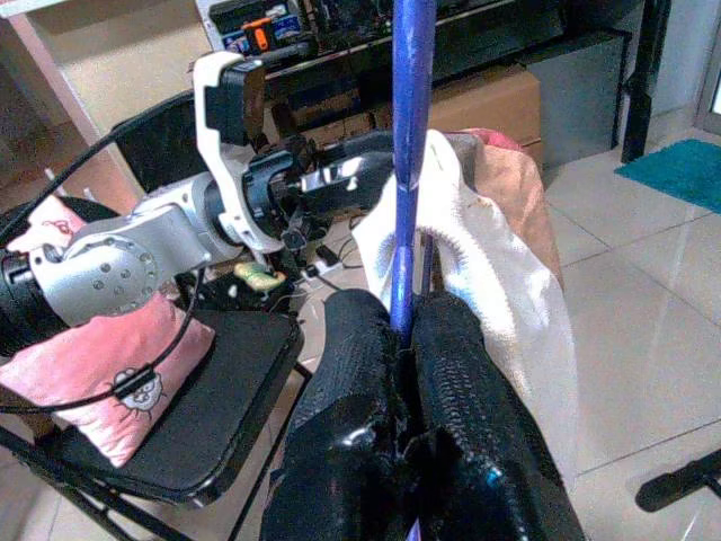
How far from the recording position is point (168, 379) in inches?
31.52

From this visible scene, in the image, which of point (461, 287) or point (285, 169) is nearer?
point (461, 287)

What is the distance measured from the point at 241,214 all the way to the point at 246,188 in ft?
0.05

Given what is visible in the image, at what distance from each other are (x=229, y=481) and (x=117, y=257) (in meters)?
0.57

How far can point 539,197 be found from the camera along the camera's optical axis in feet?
0.77

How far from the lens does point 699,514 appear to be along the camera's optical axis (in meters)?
0.79

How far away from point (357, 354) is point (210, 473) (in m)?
0.74

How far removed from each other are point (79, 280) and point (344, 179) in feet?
0.57

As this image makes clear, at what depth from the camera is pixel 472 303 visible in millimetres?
101

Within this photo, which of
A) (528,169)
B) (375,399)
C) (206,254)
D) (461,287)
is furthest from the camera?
(206,254)

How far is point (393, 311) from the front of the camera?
8.5 centimetres

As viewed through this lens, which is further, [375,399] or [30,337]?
[30,337]

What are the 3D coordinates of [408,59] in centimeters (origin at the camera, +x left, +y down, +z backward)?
(-0.7, -3.2, -6.8)

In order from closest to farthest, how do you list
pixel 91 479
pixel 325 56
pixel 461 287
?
pixel 461 287
pixel 91 479
pixel 325 56

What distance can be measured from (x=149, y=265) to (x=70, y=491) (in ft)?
2.88

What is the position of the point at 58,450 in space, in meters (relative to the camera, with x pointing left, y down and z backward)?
(0.548, 0.327, -0.808)

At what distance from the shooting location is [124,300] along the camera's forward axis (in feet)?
0.94

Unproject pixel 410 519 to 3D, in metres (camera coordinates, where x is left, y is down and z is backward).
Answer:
(-0.006, 0.034, -0.061)

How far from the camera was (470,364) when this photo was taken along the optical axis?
6.8 cm

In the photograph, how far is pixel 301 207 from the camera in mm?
253

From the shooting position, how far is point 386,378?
0.07 metres

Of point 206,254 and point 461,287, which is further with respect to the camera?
point 206,254
